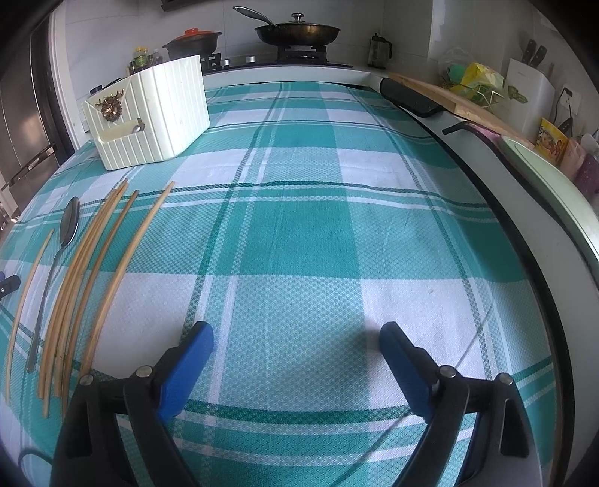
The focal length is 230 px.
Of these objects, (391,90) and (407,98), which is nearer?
(407,98)

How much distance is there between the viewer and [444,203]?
0.597 ft

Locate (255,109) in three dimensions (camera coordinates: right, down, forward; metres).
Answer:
(-0.072, -0.266, 0.344)

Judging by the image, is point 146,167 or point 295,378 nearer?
point 295,378

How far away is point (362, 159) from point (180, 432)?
0.273 metres

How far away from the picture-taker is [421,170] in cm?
21.7

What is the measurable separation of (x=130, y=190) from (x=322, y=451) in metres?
0.286

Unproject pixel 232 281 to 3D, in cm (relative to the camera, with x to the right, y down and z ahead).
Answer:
(-3.7, 1.3, 13.3)

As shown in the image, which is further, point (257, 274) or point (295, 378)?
point (257, 274)

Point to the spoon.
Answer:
(67, 224)

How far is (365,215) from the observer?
0.168 m

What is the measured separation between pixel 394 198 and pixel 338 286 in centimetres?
10.5

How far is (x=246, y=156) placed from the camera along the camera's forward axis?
22.7 cm

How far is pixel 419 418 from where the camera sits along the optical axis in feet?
0.267

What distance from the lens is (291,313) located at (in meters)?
0.121

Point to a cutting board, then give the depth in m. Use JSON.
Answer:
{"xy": [449, 97], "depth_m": 0.231}

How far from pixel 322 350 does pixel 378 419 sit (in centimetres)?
4.7

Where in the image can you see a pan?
(299, 32)

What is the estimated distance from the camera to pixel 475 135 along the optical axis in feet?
0.584

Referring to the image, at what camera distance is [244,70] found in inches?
18.66
